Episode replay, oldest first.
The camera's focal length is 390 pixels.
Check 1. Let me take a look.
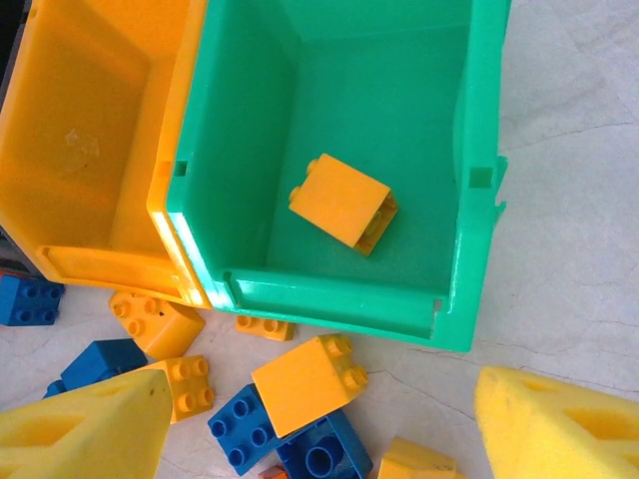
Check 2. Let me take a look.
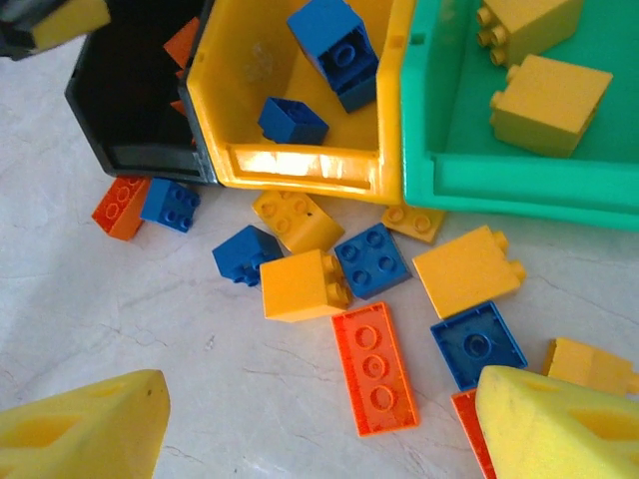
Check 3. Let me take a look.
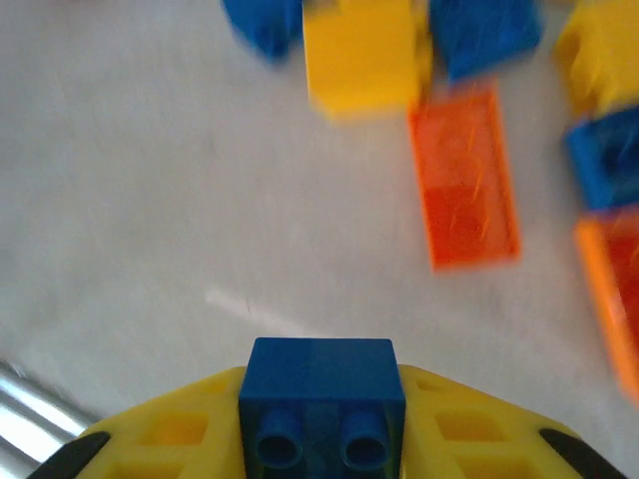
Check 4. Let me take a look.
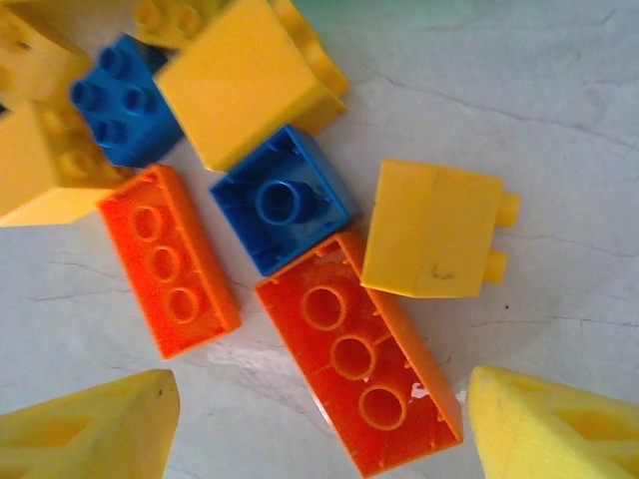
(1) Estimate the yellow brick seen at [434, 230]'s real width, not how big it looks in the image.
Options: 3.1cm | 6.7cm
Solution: 3.1cm
